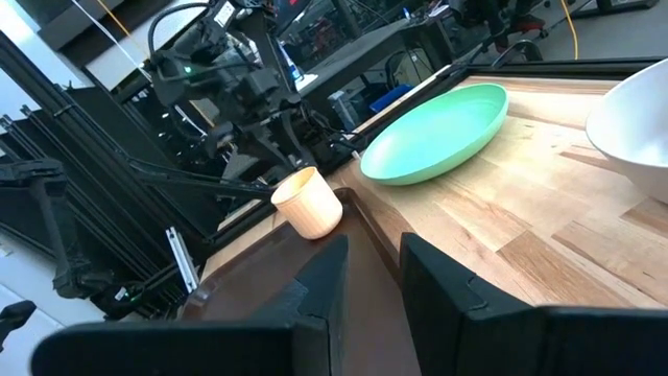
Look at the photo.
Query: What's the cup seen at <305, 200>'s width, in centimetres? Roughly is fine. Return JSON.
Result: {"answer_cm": 8}
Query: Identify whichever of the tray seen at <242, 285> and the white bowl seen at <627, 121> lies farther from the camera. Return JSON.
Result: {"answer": "tray"}
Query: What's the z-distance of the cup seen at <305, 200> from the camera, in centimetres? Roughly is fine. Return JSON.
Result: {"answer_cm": 50}
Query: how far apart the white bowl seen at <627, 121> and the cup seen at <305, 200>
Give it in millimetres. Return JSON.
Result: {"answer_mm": 378}
